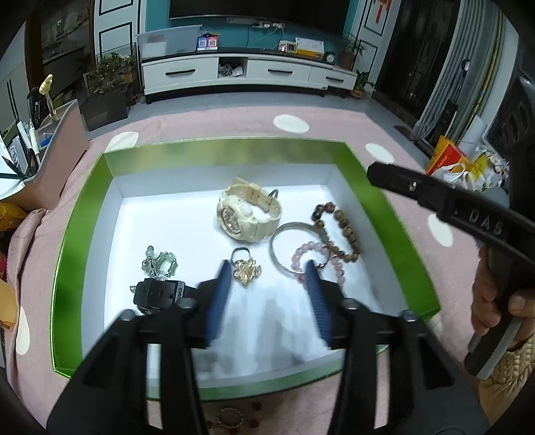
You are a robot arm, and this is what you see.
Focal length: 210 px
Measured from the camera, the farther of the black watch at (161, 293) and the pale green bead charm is the pale green bead charm.
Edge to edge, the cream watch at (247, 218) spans 5.9 cm.
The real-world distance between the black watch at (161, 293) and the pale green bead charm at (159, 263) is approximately 7.2 cm.
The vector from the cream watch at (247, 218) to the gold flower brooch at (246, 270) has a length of 4.8 cm.
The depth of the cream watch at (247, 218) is 17.7 cm.
